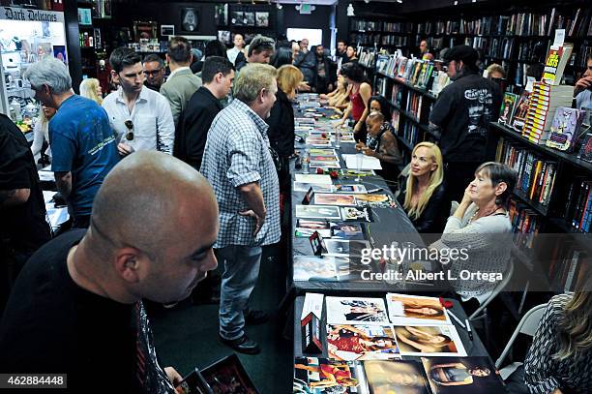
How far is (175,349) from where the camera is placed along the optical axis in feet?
8.68

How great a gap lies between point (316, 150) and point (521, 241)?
1991 mm

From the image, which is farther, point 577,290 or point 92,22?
point 92,22

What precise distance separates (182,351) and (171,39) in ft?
9.61

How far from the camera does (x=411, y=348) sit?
1.66 metres

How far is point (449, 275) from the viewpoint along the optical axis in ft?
7.93

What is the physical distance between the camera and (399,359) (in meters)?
1.58

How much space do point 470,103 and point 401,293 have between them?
265 centimetres

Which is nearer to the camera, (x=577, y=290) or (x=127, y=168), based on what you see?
(x=127, y=168)

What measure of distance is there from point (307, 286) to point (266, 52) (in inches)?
130

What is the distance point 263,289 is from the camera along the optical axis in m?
3.38

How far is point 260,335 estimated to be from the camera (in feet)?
9.28

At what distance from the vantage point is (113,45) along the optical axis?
9.07 meters

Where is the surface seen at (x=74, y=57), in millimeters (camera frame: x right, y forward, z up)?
(-2896, 5906, 1817)

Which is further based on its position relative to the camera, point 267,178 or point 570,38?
point 570,38

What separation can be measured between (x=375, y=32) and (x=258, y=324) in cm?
1199

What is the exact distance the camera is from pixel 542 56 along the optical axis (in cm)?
652

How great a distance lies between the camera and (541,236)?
2.83 metres

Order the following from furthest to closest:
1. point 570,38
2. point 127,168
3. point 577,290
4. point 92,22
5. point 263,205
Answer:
1. point 92,22
2. point 570,38
3. point 263,205
4. point 577,290
5. point 127,168

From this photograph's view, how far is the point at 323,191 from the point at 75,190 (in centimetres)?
159

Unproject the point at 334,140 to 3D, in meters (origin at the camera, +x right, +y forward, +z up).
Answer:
(0.41, 4.80, 0.60)

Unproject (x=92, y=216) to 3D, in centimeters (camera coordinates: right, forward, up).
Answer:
(-37, 83, -4)

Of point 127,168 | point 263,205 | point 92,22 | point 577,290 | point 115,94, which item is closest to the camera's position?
point 127,168
